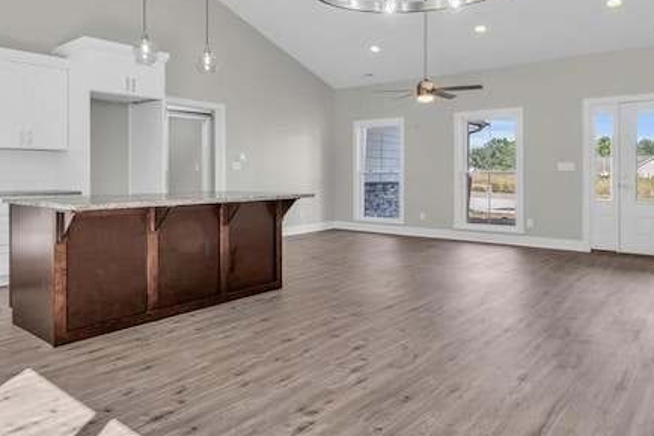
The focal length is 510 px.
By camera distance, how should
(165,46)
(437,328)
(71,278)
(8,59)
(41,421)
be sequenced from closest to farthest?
1. (41,421)
2. (71,278)
3. (437,328)
4. (8,59)
5. (165,46)

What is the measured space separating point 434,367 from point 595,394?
2.60ft

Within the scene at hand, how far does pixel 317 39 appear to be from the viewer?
318 inches

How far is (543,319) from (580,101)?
4.59 m

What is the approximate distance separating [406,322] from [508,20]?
15.9 feet

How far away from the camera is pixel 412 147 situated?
9.10m

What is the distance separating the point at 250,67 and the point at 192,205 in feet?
15.3

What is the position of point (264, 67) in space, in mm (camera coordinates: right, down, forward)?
(-1051, -2526, 8285)

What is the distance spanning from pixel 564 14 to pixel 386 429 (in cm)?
609

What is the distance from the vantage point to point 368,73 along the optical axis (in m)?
8.96

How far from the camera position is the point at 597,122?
24.6ft

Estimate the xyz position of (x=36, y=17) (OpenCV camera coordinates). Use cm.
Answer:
(-323, -223, 523)

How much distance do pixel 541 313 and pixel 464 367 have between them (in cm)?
154

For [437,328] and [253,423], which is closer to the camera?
[253,423]

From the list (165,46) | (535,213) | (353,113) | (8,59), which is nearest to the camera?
(8,59)

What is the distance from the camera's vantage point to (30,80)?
4839 millimetres

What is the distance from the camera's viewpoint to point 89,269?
3333 mm

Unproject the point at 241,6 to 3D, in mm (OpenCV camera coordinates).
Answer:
(-1307, -3240, 7492)

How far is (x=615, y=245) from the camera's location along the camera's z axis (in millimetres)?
7517

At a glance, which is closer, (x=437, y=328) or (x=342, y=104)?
(x=437, y=328)

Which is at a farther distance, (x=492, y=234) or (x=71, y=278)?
(x=492, y=234)

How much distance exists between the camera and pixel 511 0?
6439 mm

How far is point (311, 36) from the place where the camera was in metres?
8.01
